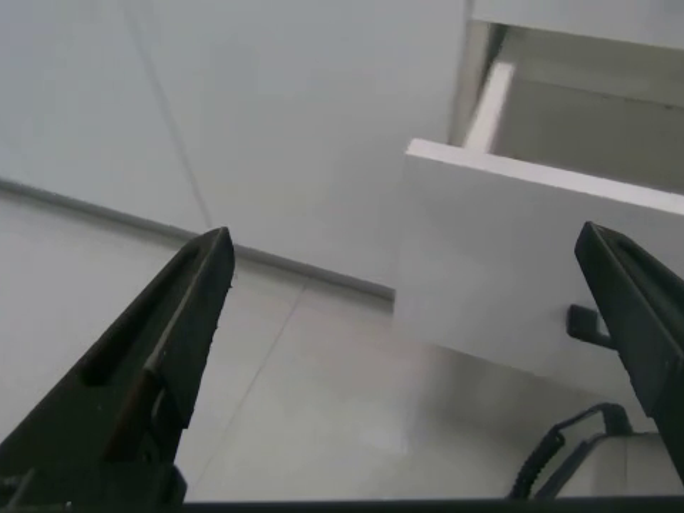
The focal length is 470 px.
Not the pixel distance, the real one: how far is the point at x=140, y=67 from the point at x=104, y=218? Roughly is fine. Answer in a sentence.
=> It's about 53 centimeters.
what depth is the point at x=402, y=419 at
Roughly is fine. Answer in a sentence.
=> That's 74 centimeters.
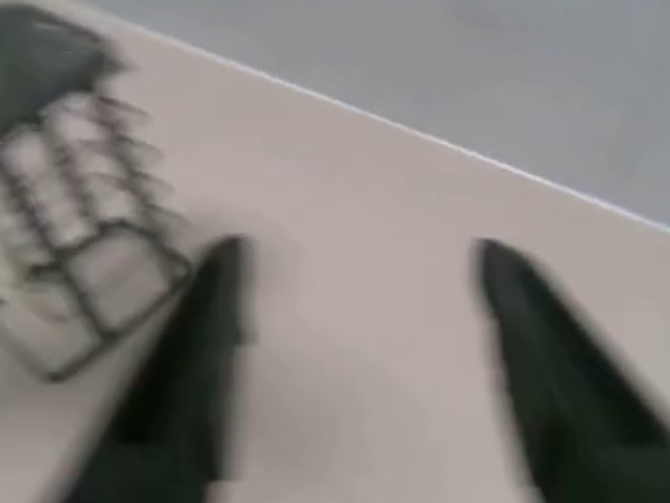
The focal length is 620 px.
Not the pixel distance, the real one: how far is the point at x=329, y=312 from the point at x=268, y=23? Roughly is fine. Answer in a sentence.
=> It's about 36 centimeters.
what depth is the point at x=329, y=312 at
Roughly is fine. Answer in a sentence.
=> That's 53 centimeters.
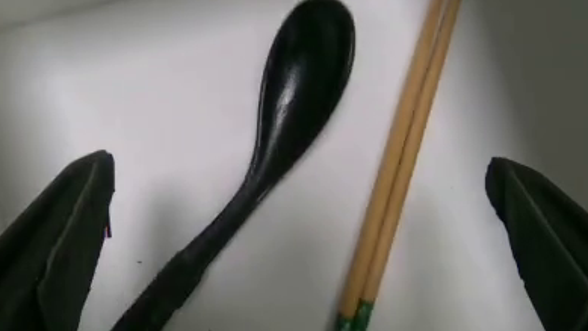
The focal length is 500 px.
Not the pixel distance, the real one: how far is the point at x=5, y=301 from the point at x=129, y=167? Roughly is fine. Answer in a sentence.
=> It's about 12 centimeters.
what depth is the point at x=336, y=248 at
Roughly is fine. Answer in a sentence.
=> That's 21 centimeters.
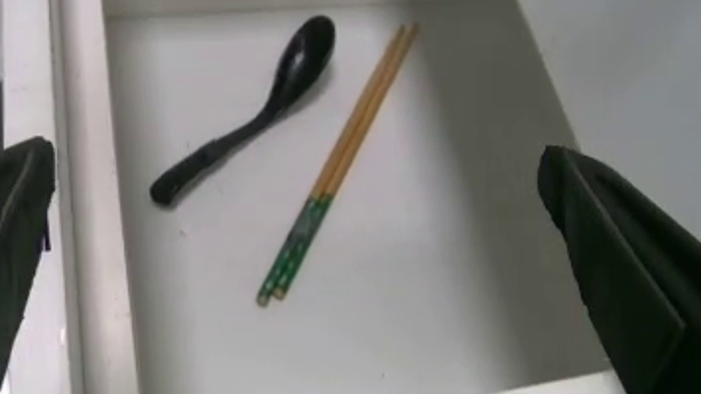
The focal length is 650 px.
Not the pixel distance, the real one: how far is the point at x=323, y=207 from the point at x=379, y=261? Roughly is fine. Answer in a sentence.
=> It's about 5 centimeters.
what depth is the point at x=22, y=257 at
Roughly is fine. Answer in a sentence.
=> That's 10 centimeters.
